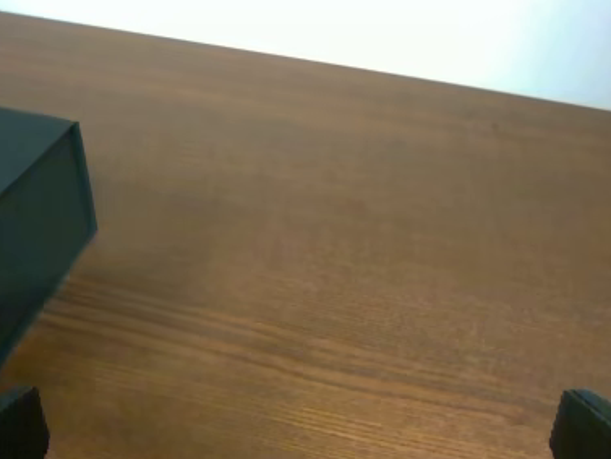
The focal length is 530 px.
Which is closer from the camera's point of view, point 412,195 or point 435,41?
point 412,195

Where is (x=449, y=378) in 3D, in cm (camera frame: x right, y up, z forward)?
(7.9, -8.2, 29.0)

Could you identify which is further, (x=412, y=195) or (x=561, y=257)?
(x=412, y=195)

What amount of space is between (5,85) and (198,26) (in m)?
0.22

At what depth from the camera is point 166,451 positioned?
0.795ft

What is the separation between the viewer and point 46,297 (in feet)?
0.97

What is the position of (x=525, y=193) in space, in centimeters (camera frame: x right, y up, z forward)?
(18.3, 3.0, 43.8)

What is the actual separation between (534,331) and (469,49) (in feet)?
1.18

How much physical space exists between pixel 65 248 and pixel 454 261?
0.823 ft

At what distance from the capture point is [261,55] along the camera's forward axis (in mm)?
602

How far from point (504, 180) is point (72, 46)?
0.47 meters

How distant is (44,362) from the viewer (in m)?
0.27

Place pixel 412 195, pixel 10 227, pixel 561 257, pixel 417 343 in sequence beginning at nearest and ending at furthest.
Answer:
pixel 10 227 < pixel 417 343 < pixel 561 257 < pixel 412 195

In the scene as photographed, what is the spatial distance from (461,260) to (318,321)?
11.9cm

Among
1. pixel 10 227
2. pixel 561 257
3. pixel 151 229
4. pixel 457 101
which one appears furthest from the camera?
pixel 457 101

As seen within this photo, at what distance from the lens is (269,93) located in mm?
531

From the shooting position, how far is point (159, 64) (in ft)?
1.82

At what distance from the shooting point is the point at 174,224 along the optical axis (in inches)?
14.27

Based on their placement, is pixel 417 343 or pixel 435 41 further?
pixel 435 41

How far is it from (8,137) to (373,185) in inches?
10.25

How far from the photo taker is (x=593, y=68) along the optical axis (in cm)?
56.0

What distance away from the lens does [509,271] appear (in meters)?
0.36

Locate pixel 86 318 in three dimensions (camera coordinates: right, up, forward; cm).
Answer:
(-12.3, -5.0, 29.4)
